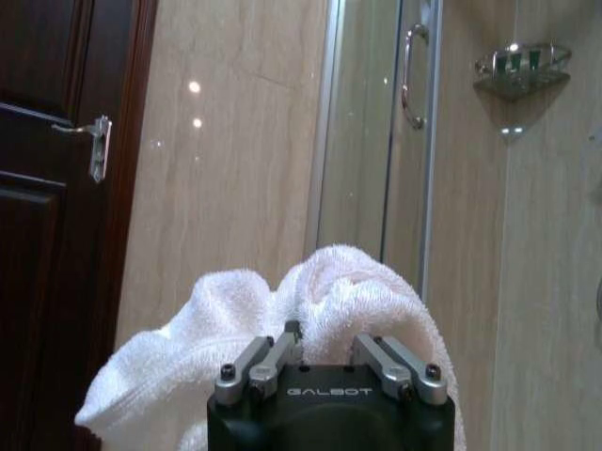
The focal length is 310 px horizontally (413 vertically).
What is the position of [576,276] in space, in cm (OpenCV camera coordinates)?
(89.0, 10.9, 101.0)

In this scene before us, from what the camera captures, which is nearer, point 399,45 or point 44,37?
point 399,45

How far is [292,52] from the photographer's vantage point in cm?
98.0

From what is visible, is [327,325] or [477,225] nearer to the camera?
[327,325]

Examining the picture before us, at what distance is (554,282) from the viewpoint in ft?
3.485

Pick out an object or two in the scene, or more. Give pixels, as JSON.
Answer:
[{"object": "towel", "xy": [277, 328]}]

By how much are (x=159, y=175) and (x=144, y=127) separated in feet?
0.340

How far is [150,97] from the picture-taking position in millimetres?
839

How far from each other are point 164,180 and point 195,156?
9.8 centimetres

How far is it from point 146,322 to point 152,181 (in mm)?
283

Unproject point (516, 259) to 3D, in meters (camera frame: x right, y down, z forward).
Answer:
(0.821, 0.080, 1.189)

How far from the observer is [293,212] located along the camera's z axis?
96.0cm

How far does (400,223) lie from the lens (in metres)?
0.602

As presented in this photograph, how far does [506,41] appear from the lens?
1297mm

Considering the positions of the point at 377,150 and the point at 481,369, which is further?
the point at 481,369

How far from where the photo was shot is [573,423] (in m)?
0.967

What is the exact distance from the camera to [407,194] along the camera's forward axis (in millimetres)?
599

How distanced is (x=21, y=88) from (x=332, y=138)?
2.807 feet
